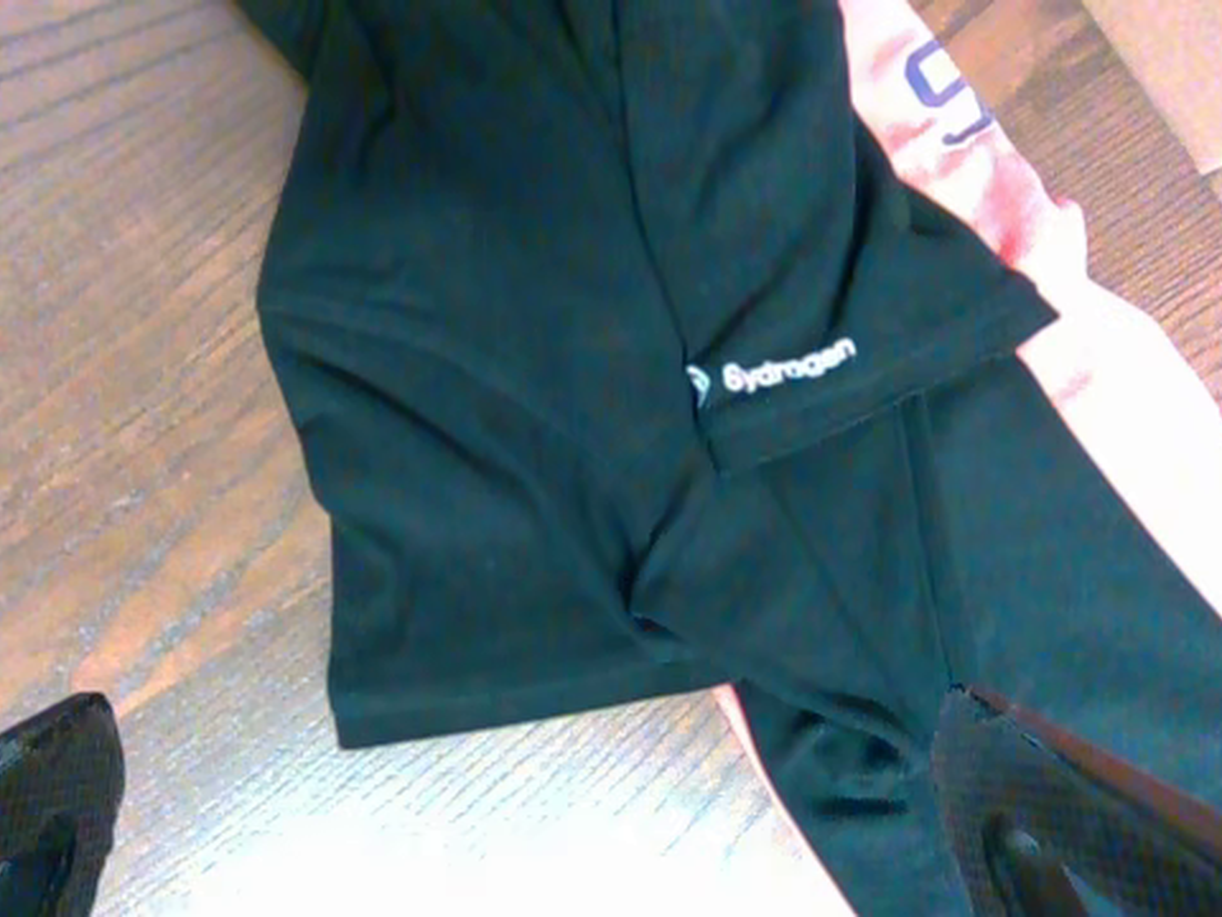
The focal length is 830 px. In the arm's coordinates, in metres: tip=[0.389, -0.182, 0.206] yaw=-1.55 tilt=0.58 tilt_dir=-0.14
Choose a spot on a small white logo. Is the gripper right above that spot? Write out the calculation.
Small white logo: at (777, 370)
Spot straight below the gripper: (464, 632)
Offset right in the picture: about 0.113 m
Offset up in the picture: about 0.096 m
Picture right, in the arm's axes = (cos(yaw), sin(yaw)) = (cos(-1.55), sin(-1.55)) = (0.021, -1.000)
Picture up, in the arm's axes = (-sin(yaw), cos(yaw)) = (1.000, 0.021)
Move = offset right * picture right + offset up * picture up = 0.113 * (0.021, -1.000) + 0.096 * (1.000, 0.021) = (0.098, -0.111) m
New position = tip + move = (0.389, -0.182) + (0.098, -0.111) = (0.487, -0.293) m
Distance to move = sqrt(0.098^2 + (-0.111)^2) = 0.148 m
Lined up (within 0.02 m)? 0.148 >= 0.02, so no
